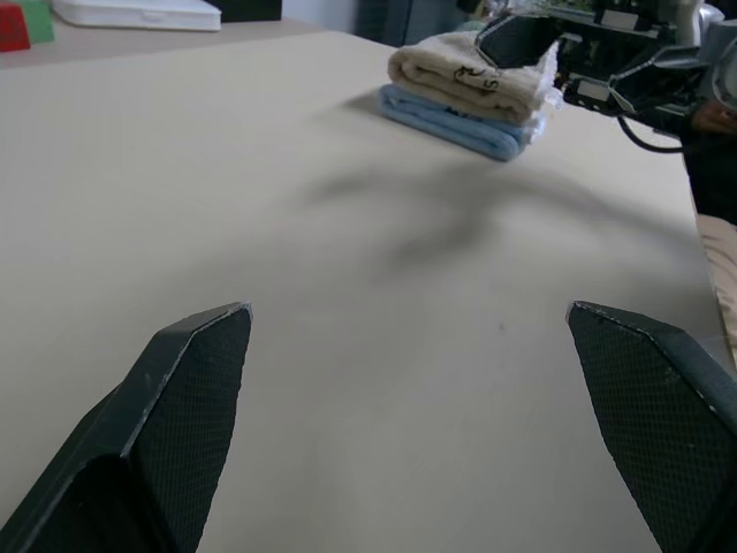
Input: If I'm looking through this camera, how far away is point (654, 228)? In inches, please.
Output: Roughly 14.0 inches.
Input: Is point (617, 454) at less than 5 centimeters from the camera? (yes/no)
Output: No.
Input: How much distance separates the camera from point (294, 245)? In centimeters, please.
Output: Approximately 24.5 centimeters.
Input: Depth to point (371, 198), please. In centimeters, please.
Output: Somewhere near 30.8 centimeters.
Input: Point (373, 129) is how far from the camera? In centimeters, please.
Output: Depth: 43.3 centimeters.
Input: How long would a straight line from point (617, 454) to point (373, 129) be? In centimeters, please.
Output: approx 39.4 centimeters
